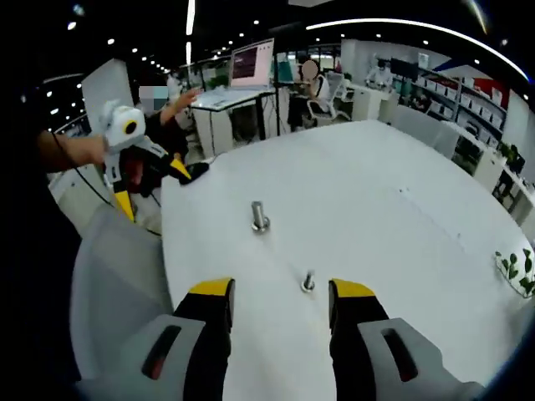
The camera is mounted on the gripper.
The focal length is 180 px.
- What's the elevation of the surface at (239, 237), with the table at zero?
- approximately 0.0 cm
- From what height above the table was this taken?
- approximately 26.8 cm
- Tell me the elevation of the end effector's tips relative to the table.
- approximately 13.7 cm
